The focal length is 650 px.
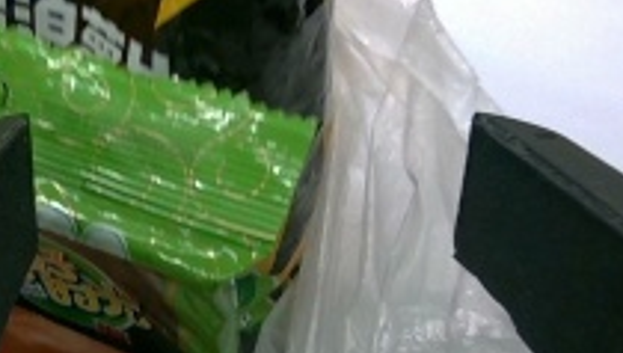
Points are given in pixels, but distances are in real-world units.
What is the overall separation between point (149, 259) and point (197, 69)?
0.156 ft

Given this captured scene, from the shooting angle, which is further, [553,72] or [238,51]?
[553,72]

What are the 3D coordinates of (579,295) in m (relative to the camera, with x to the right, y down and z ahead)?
(0.030, 0.013, 0.083)

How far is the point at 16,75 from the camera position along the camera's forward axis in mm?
99

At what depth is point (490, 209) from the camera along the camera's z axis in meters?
0.098

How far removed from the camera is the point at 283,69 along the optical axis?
13.1cm

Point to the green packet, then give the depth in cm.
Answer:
(54, 146), 10.0 cm

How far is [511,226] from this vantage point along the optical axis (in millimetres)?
94

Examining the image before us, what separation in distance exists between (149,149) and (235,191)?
0.050 feet

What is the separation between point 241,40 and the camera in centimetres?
12.2

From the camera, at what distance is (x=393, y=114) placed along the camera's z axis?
1.022 ft

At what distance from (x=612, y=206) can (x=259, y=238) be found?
0.145 ft

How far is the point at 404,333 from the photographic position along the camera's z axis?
0.235 metres

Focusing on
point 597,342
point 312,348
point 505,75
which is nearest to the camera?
point 597,342

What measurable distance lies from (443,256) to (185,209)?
6.95 inches

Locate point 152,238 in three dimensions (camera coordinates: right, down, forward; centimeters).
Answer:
(-2.4, 0.9, 9.5)

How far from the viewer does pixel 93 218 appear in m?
0.096

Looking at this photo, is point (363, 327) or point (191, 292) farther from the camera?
point (363, 327)
